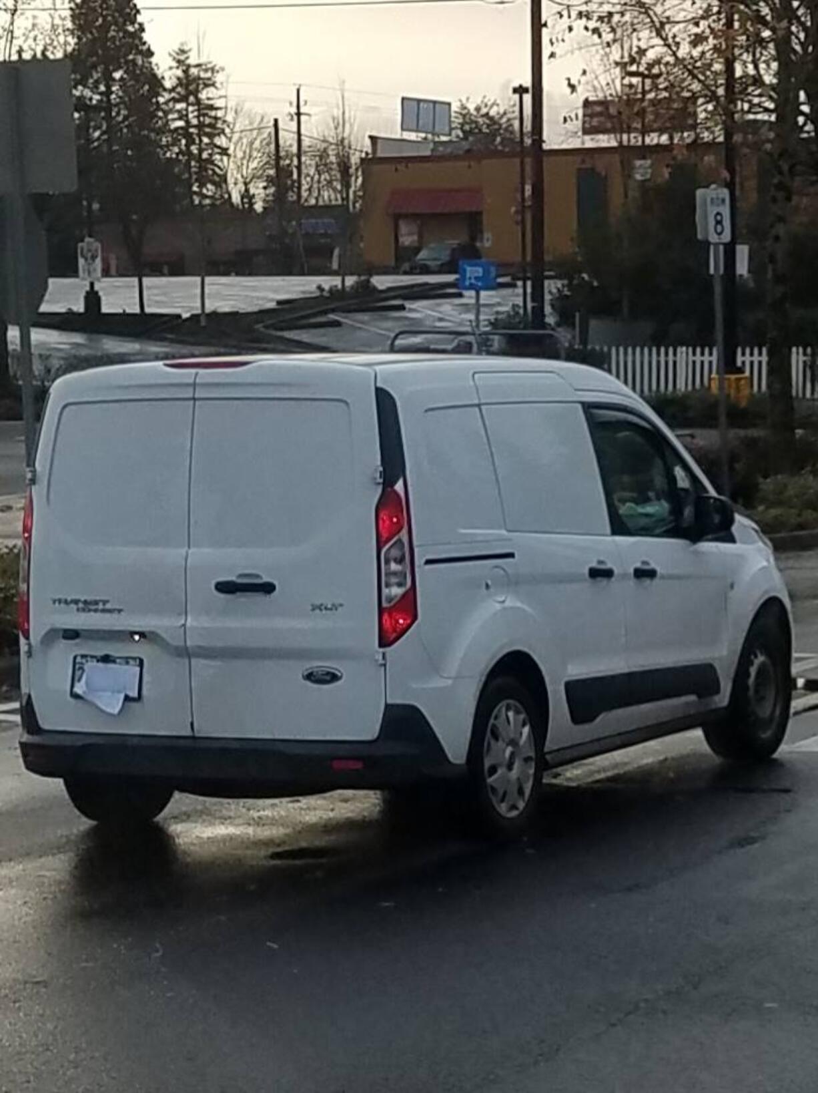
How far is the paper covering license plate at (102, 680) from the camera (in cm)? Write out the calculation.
Edge pixels: (71, 674), (142, 679)
Real size ~ 27.6 cm
Size in the image = sqrt((142 - 71)**2 + (679 - 674)**2) = 71 px
Focal length ~ 2170 px
Depth = focal length * real size / size in the image = 2170 * 27.6 / 71 = 843.5 cm
